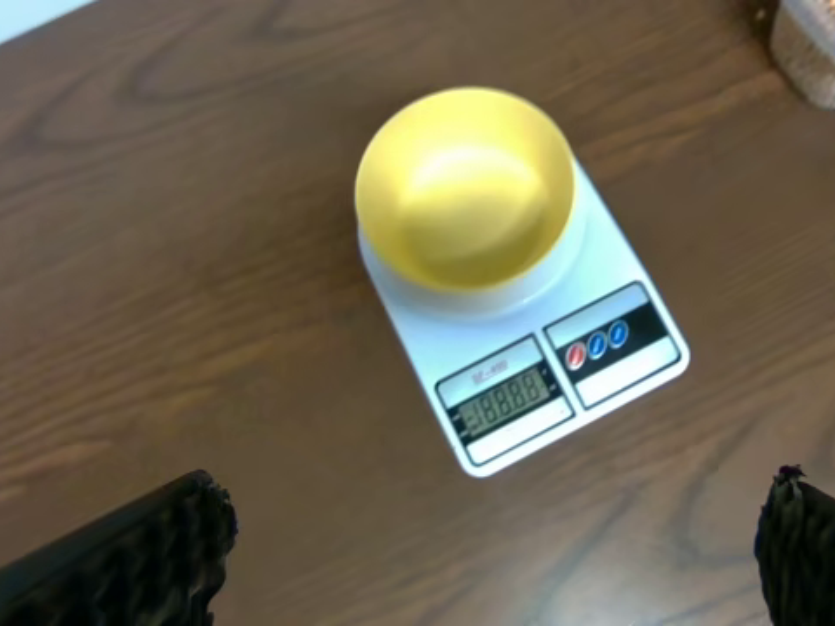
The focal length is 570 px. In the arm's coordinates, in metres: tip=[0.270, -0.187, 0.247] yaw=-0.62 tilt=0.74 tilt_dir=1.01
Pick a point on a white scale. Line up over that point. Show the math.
White scale: at (533, 366)
Spot straight below the gripper: (521, 490)
Offset right in the image ≈ 0.008 m
Offset up in the image ≈ 0.072 m
Image right, in the arm's axes = (cos(yaw), sin(yaw)) = (cos(-0.62), sin(-0.62)) = (0.814, -0.581)
Image up, in the arm's axes = (-sin(yaw), cos(yaw)) = (0.581, 0.814)
Move = offset right × image right + offset up × image up = 0.008 × (0.814, -0.581) + 0.072 × (0.581, 0.814) = (0.048, 0.054) m
Target = tip + move = (0.270, -0.187) + (0.048, 0.054) = (0.318, -0.133) m
Distance to move = √(0.048² + 0.054²) = 0.072 m
Lined up before the move (within 0.02 m)? 0.072 ≥ 0.02, so no
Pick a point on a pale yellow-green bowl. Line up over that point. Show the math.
Pale yellow-green bowl: at (467, 164)
Spot straight below the gripper: (521, 490)
Offset right in the image ≈ -0.032 m
Offset up in the image ≈ 0.187 m
Image right, in the arm's axes = (cos(yaw), sin(yaw)) = (cos(-0.62), sin(-0.62)) = (0.814, -0.581)
Image up, in the arm's axes = (-sin(yaw), cos(yaw)) = (0.581, 0.814)
Move = offset right × image right + offset up × image up = -0.032 × (0.814, -0.581) + 0.187 × (0.581, 0.814) = (0.083, 0.171) m
Target = tip + move = (0.270, -0.187) + (0.083, 0.171) = (0.353, -0.016) m
Distance to move = √(0.083² + 0.171²) = 0.190 m
Lined up before the move (within 0.02 m)? 0.190 ≥ 0.02, so no
